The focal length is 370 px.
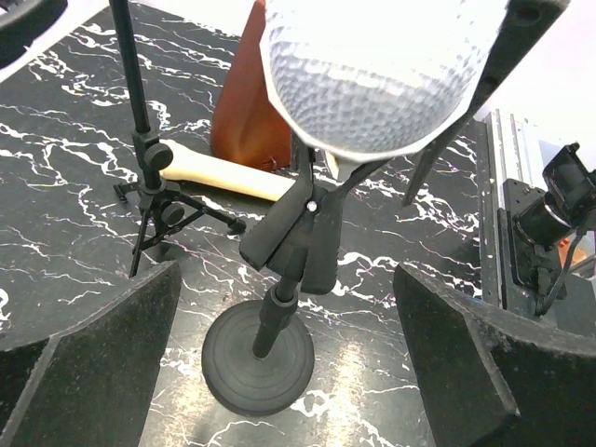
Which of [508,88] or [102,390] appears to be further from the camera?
[508,88]

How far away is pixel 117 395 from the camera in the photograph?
0.317 feet

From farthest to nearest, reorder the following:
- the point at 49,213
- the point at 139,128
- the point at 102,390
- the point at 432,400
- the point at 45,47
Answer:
the point at 45,47
the point at 49,213
the point at 139,128
the point at 432,400
the point at 102,390

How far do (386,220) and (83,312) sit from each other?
441 millimetres

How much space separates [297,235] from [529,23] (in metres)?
0.121

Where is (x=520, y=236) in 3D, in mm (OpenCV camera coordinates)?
(326, 14, 514)

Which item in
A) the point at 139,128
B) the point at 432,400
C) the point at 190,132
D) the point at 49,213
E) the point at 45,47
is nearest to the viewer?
the point at 432,400

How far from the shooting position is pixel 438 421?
107 mm

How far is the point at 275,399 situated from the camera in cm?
33.6

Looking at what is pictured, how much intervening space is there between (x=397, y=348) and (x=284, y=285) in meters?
0.225

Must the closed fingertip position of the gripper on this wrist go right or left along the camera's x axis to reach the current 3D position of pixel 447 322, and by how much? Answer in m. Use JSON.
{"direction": "right", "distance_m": 0.045}

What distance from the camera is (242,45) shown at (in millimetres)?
391

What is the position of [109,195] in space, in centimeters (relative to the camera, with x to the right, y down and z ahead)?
(-21.7, -3.7, 43.2)

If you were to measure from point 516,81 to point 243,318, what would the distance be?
63.6cm

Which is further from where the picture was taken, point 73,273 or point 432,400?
point 73,273

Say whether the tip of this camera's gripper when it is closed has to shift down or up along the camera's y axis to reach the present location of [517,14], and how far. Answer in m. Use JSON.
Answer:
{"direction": "up", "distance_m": 0.099}

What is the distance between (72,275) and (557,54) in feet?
2.550

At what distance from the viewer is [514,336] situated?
7.4 centimetres

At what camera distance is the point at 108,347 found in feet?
0.300

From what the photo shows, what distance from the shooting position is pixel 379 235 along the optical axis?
1.562ft

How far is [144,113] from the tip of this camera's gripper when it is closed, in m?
0.184

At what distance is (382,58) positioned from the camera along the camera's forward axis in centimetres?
7.6

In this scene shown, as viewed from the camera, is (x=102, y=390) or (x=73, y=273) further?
(x=73, y=273)

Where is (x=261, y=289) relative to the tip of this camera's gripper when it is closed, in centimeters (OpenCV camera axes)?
(-3.1, 5.1, 25.3)

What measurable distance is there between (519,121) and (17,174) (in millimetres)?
821

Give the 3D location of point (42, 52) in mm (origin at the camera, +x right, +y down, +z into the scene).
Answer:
(-380, -266, 550)

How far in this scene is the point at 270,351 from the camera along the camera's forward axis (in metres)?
0.355
